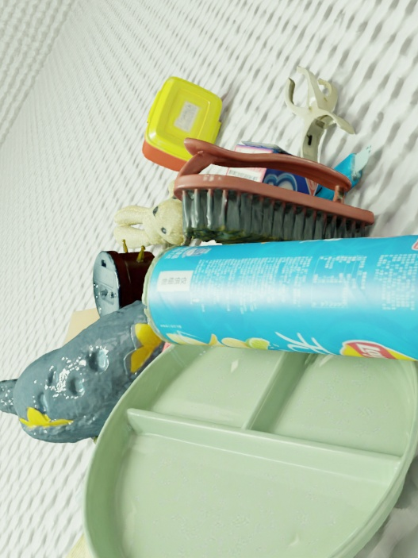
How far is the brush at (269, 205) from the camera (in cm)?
50.7
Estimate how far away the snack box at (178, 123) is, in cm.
85.2
